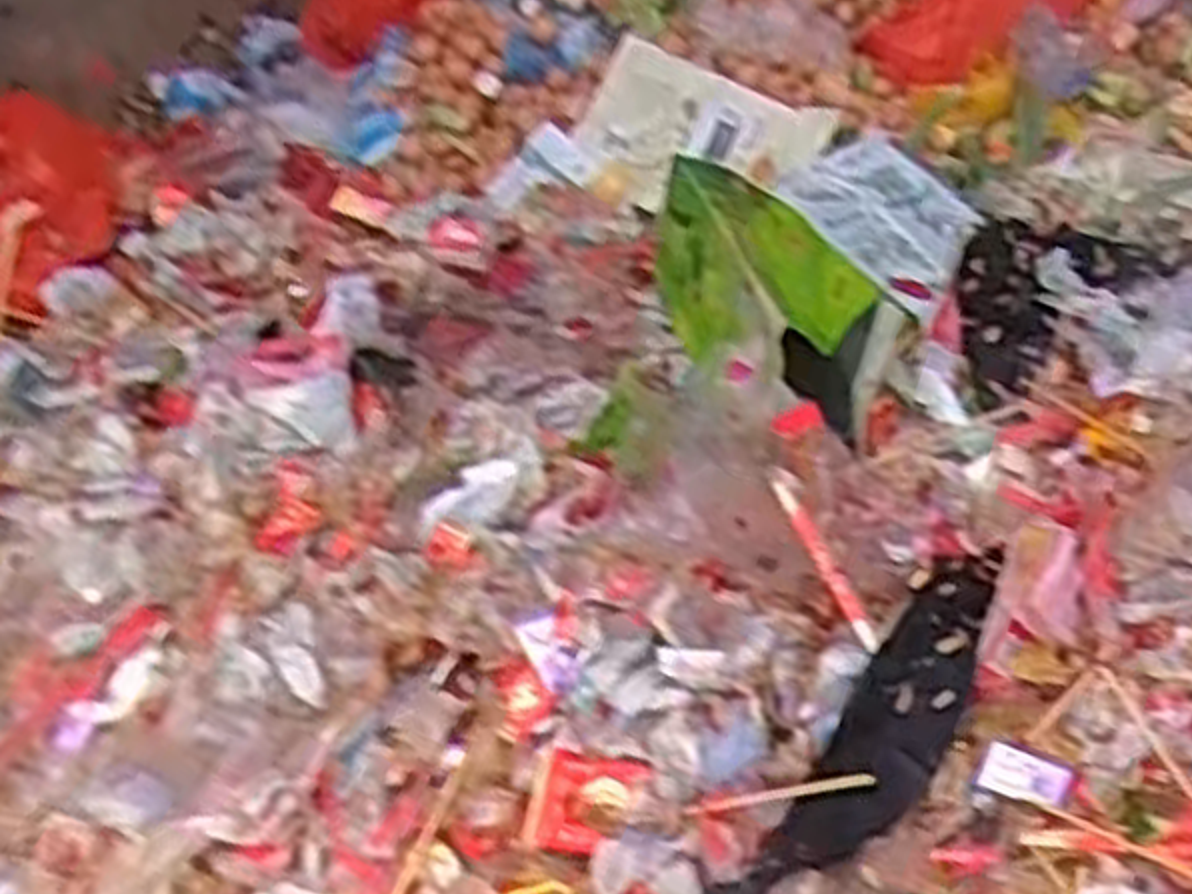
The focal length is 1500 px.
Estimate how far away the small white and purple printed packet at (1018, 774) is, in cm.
138.5
